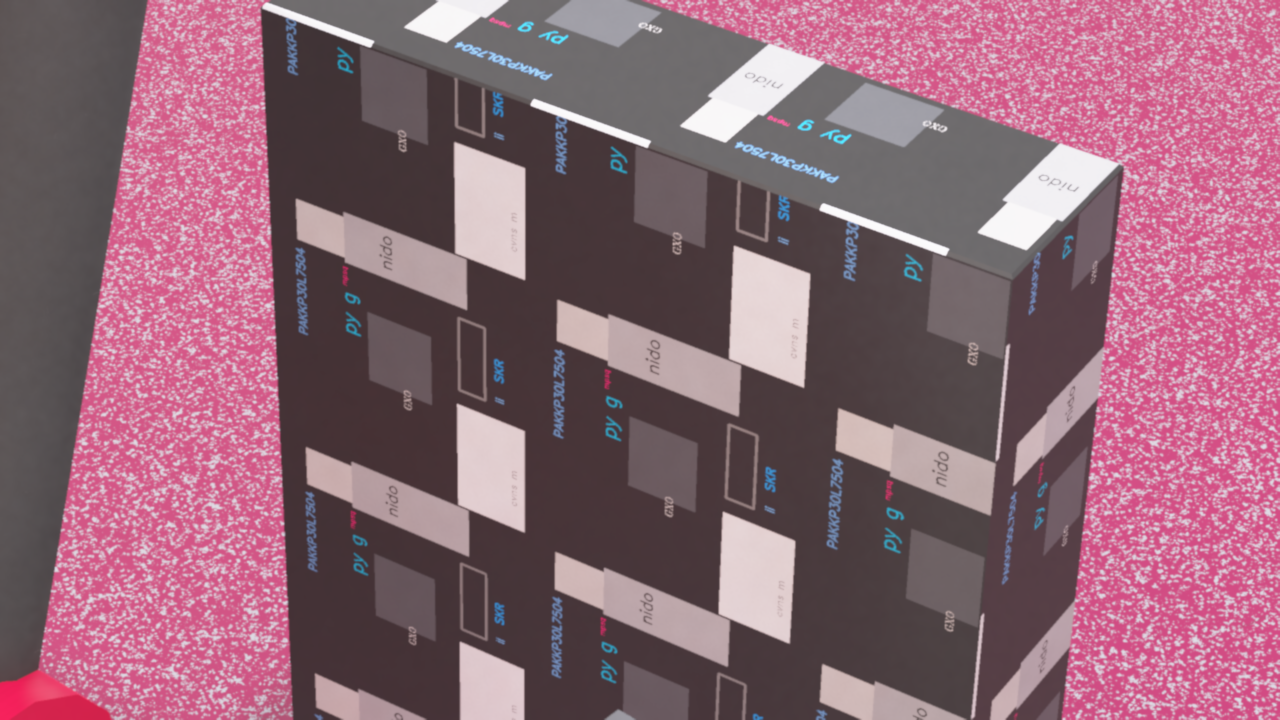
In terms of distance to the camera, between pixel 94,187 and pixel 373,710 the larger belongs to pixel 373,710.
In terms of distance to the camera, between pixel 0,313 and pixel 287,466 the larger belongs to pixel 287,466.
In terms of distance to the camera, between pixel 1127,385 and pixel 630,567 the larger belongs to pixel 1127,385.
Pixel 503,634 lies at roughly 989 mm from the camera.
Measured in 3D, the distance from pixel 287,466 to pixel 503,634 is 73 mm.
